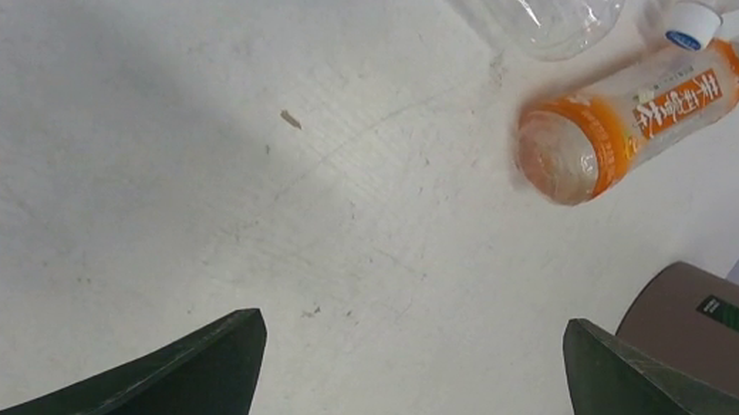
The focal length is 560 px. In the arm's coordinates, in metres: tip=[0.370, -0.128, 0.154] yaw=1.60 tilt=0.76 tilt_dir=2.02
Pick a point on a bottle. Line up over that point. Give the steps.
Bottle: pixel (580, 141)
Spot straight below the gripper: (208, 162)
Gap right in the picture: about 0.188 m
Gap up in the picture: about -0.024 m (as if seen from straight overhead; perspective puts the point's pixel above the landing spot)
Picture right, in the arm's axes = (cos(yaw), sin(yaw)) = (cos(1.60), sin(1.60)) = (-0.029, 1.000)
Picture up, in the arm's axes = (-sin(yaw), cos(yaw)) = (-1.000, -0.029)
Move = gap right * picture right + gap up * picture up = 0.188 * (-0.029, 1.000) + (-0.024) * (-1.000, -0.029) = (0.019, 0.189) m
New position = tip + move = (0.370, -0.128) + (0.019, 0.189) = (0.389, 0.061) m
Length of the move = sqrt(0.019^2 + 0.189^2) = 0.190 m
Lined up already (within 0.02 m)? 0.190 >= 0.02, so no
